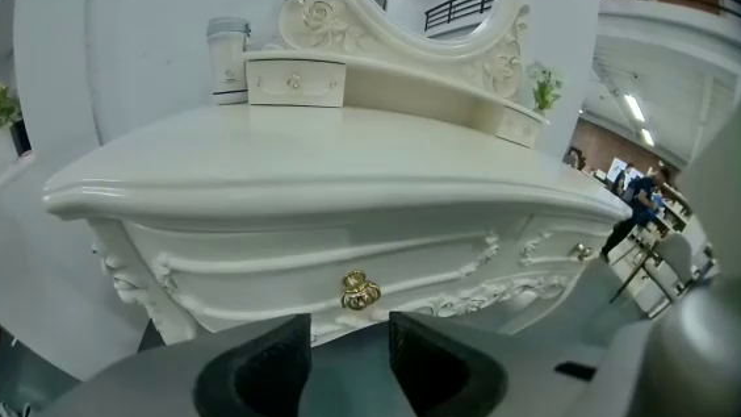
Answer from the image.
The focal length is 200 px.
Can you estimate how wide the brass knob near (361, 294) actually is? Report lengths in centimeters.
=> 2.9
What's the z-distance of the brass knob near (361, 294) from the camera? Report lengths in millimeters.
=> 144
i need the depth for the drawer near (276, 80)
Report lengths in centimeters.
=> 28.8
